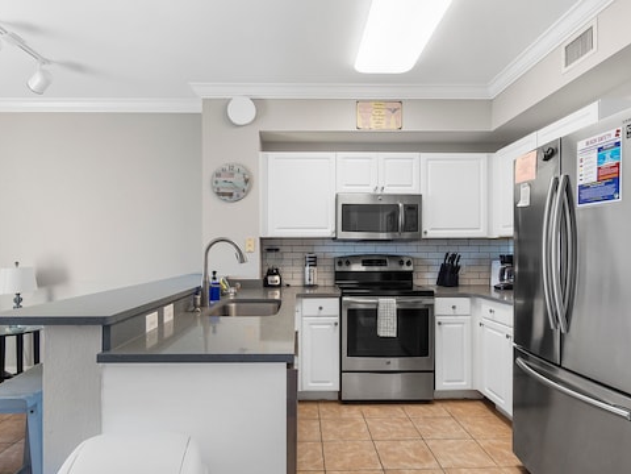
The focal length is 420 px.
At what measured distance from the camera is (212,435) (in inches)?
51.7

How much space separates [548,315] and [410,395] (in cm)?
168

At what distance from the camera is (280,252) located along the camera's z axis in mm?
3871

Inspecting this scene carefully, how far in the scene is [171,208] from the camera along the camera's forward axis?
12.6ft

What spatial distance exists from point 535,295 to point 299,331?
70.2 inches

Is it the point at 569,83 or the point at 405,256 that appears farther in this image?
the point at 405,256

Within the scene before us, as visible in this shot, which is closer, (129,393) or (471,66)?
(129,393)

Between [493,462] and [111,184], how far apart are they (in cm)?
365

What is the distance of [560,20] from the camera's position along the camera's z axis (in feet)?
7.85

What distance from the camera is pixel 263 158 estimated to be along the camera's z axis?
350 cm

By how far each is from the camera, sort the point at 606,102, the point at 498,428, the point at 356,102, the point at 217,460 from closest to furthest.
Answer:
the point at 217,460, the point at 606,102, the point at 498,428, the point at 356,102

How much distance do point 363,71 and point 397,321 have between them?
1.85 meters

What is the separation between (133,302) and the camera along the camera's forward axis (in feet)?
5.48

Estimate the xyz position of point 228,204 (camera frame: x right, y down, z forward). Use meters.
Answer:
(-0.71, -0.26, 3.41)

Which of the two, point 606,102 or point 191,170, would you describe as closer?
point 606,102

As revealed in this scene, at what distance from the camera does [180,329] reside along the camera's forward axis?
1687mm

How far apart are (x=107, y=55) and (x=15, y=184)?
1777 millimetres

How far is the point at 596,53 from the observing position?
2.22 metres

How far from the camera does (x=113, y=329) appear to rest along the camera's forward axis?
1.41 m

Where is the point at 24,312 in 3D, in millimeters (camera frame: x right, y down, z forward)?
(-993, 258, 1415)

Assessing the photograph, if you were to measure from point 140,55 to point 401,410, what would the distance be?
3.17 meters

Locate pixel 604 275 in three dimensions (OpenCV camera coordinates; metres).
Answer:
(1.10, 0.15, 1.64)

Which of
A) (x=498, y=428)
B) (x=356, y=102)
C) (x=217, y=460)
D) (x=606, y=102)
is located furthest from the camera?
(x=356, y=102)
